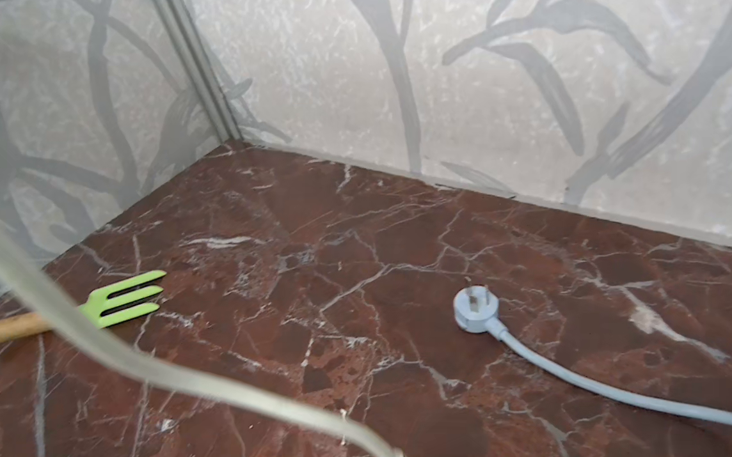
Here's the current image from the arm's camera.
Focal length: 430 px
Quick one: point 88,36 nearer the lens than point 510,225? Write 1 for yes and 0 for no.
0
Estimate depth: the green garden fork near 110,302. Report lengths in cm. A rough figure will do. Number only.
50
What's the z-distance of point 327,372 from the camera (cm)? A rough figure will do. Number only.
36
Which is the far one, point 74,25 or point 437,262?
point 74,25
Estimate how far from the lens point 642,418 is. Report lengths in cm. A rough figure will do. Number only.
27
